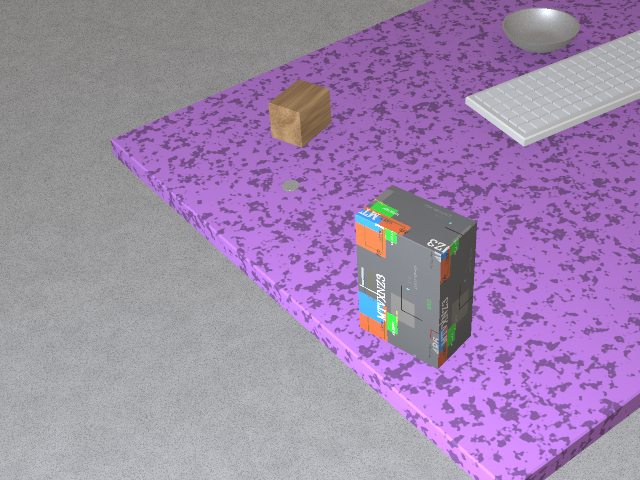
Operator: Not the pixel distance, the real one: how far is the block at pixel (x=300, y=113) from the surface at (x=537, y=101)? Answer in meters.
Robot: 0.33 metres.
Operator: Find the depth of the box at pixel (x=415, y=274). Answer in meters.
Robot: 1.01 metres.
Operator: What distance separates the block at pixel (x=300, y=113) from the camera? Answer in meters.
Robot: 1.36 metres.
